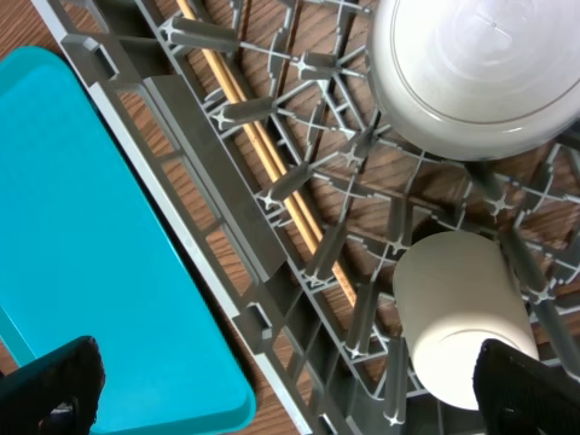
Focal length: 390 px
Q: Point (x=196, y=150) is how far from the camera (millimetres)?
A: 265 mm
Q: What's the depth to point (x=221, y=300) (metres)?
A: 0.242 m
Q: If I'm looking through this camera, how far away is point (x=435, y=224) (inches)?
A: 11.1 in
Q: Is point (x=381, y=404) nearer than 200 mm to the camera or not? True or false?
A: false
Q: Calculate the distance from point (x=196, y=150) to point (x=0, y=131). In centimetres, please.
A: 25.4 cm
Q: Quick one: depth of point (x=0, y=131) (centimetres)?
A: 38.1 cm
